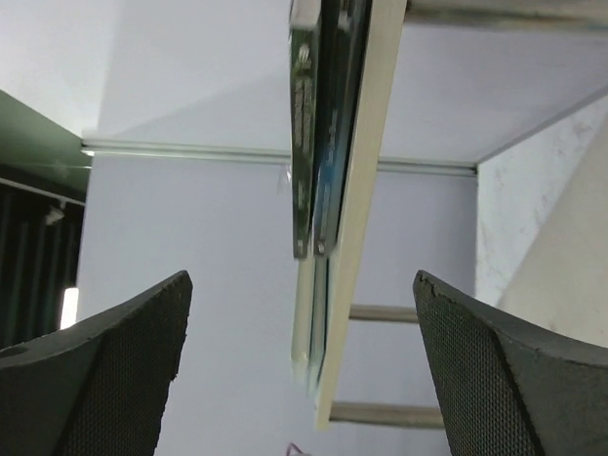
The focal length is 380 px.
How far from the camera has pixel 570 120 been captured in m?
0.55

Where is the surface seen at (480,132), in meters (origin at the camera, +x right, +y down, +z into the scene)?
(0.328, -0.178, 0.703)

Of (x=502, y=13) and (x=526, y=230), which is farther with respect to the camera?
(x=526, y=230)

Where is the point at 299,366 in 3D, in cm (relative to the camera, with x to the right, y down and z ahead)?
(-0.5, 14.0, 38.5)

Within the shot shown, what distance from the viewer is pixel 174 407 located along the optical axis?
0.88 meters

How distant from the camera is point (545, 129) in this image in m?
0.61

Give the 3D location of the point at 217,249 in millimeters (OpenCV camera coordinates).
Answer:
(-208, 51, 913)

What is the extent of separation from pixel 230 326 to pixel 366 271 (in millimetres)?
346

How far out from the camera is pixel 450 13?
18.1cm

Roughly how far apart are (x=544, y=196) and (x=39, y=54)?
0.79 m

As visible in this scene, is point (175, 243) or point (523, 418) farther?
point (175, 243)

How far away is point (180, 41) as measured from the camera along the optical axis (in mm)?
491

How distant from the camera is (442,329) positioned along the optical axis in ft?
0.38

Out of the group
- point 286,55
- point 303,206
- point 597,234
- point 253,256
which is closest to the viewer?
point 303,206

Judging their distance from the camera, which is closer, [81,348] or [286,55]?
[81,348]

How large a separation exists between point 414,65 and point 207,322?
0.70m

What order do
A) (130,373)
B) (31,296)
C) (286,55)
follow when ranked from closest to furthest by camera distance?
(130,373) < (286,55) < (31,296)

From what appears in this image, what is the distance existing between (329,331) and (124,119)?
2.153ft

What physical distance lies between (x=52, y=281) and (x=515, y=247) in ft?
8.91

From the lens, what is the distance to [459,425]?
105 mm

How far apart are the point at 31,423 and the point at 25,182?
245.1 centimetres

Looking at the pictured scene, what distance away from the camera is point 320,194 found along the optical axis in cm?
26.2

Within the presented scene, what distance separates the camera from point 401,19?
175 millimetres
